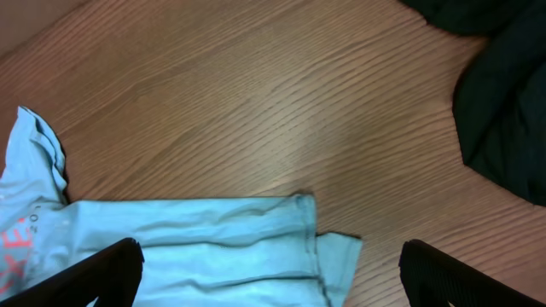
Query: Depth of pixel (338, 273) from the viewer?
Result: About 0.390 meters
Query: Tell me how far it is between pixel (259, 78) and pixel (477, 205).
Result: About 0.341 meters
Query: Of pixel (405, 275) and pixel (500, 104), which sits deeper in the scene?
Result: Pixel (500, 104)
